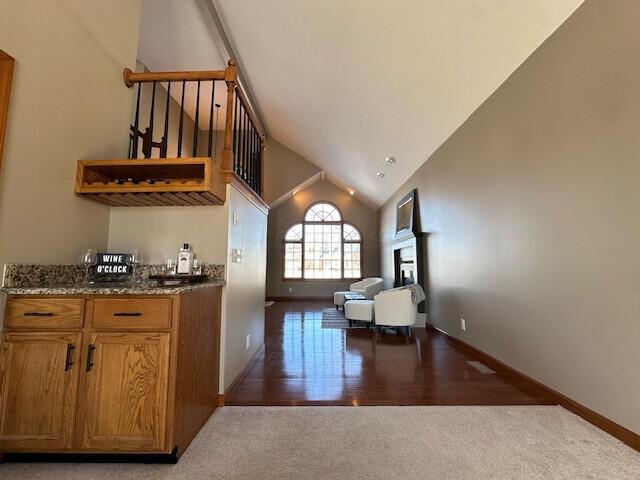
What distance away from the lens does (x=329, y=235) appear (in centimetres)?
923

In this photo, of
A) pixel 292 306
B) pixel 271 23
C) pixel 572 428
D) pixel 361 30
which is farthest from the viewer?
pixel 292 306

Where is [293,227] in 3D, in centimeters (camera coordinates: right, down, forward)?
(-84, -40, 922)

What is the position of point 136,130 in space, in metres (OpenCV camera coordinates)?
(-1.49, -0.89, 2.36)

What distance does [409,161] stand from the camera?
501cm

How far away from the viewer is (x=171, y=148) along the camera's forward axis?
523cm

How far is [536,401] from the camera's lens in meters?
2.11

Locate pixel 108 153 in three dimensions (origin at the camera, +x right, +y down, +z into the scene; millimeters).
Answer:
(-1586, -649, 2178)

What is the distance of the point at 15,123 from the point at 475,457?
2934 millimetres

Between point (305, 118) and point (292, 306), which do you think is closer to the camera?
point (305, 118)

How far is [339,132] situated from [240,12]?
2.32 m

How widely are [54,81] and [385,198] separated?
21.6 feet

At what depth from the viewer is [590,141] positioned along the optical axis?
186 centimetres

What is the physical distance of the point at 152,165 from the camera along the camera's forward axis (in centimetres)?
184

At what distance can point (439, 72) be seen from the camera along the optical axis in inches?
116

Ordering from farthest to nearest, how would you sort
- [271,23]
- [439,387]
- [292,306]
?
1. [292,306]
2. [271,23]
3. [439,387]

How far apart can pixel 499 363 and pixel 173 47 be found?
226 inches

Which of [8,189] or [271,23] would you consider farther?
[271,23]

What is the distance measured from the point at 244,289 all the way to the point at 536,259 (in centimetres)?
244

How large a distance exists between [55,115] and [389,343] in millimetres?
3847

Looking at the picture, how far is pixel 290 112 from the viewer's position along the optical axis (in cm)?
565

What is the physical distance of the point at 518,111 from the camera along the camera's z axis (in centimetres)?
253

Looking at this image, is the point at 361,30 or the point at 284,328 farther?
the point at 284,328
